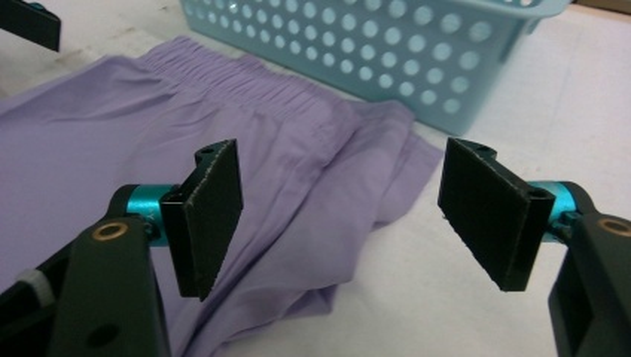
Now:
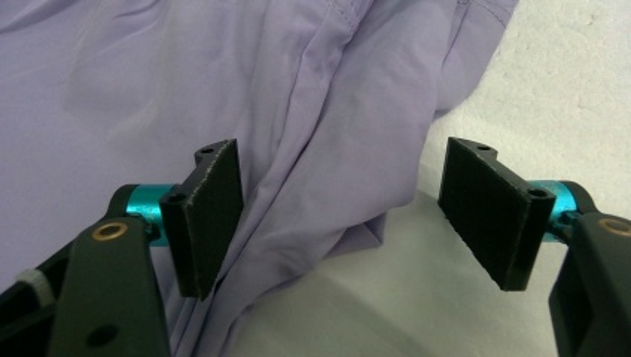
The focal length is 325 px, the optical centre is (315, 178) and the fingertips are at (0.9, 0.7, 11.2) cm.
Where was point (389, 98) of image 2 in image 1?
[345, 210]
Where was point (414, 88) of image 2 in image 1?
[362, 205]
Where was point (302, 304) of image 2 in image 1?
[265, 351]
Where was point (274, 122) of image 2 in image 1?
[263, 206]
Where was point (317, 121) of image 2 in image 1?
[293, 215]
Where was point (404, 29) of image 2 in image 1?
[362, 164]
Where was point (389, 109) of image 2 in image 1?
[344, 216]
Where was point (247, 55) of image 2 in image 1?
[255, 164]
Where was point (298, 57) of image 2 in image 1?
[289, 169]
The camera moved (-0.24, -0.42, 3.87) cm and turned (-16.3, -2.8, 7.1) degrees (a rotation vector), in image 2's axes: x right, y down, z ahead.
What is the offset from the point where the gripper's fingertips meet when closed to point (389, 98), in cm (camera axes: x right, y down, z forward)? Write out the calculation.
Match in image 1: (345, 210)
Lens distortion: small
Corrected for the turn = (345, 210) rotated by (16.3, 2.8, -7.1) degrees = (360, 112)
Shift in x = 360 - 389 = -29 px
Pixels from centre = 360 - 315 = 45 px
Depth = (focal length · move right - pixels from centre · move ahead) / shift = (325 · (-0.24) - 45 · 3.87) / (-29) = (-78 - 174.15) / (-29) = -252.15 / (-29) = 8.7 cm
Right of the camera = (x - centre x) · depth / focal length = (389 - 315) · 8.7 / 325 = 2.0 cm
Down from the camera = (y - centre y) · depth / focal length = (98 - 178) · 8.7 / 325 = -2.1 cm
Offset = (right, down, depth) - fingertips = (2.0, -2.1, 8.7) - (0.9, 0.7, 11.2) = (1.1, -2.8, -2.5) cm
Would the fingertips close on that exact spot? no
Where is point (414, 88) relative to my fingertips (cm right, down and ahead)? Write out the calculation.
Match in image 1: (362, 205)
Lens distortion: small
Corrected for the turn = (362, 205) rotated by (16.3, 2.8, -7.1) degrees = (377, 104)
Shift in x = 377 - 414 = -37 px
Pixels from centre = 377 - 315 = 62 px
Depth = (focal length · move right - pixels from centre · move ahead) / shift = (325 · (-0.24) - 62 · 3.87) / (-37) = (-78 - 239.94) / (-37) = -317.94 / (-37) = 8.6 cm
Right of the camera = (x - centre x) · depth / focal length = (414 - 315) · 8.6 / 325 = 2.6 cm
Down from the camera = (y - centre y) · depth / focal length = (88 - 178) · 8.6 / 325 = -2.4 cm
Offset = (right, down, depth) - fingertips = (2.6, -2.4, 8.6) - (0.9, 0.7, 11.2) = (1.7, -3.1, -2.6) cm
Would the fingertips close on that exact spot? no
